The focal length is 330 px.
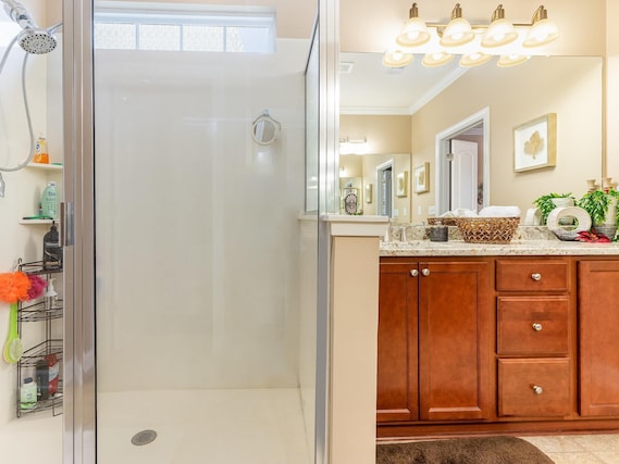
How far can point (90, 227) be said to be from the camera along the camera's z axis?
122 cm

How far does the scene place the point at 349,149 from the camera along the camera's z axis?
1998mm

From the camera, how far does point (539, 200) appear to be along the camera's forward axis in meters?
2.09

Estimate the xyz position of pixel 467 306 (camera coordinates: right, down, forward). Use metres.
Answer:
(0.71, 0.34, 1.51)

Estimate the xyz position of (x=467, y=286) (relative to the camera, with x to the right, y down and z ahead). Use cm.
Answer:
(71, 25, 151)

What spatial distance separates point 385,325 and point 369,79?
1.44 m

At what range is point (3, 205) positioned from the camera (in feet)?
4.74

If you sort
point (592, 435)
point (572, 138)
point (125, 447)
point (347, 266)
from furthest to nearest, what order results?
point (572, 138), point (592, 435), point (125, 447), point (347, 266)

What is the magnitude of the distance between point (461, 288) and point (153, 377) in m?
1.64

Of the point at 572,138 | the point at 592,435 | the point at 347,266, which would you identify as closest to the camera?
the point at 347,266

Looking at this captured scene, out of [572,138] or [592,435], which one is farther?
[572,138]

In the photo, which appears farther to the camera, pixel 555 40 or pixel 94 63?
pixel 555 40

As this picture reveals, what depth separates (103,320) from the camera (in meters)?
1.49

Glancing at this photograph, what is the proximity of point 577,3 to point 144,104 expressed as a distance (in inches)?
107

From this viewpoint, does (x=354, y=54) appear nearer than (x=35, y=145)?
No

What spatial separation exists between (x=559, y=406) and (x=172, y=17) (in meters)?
2.72

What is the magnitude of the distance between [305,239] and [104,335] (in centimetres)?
104

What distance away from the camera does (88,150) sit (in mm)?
1203

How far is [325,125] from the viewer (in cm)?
159

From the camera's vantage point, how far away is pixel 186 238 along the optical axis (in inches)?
70.4

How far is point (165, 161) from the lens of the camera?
69.1 inches

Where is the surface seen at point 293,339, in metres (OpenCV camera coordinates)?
(-0.09, 0.57, 1.74)

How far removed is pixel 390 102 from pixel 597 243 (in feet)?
4.42
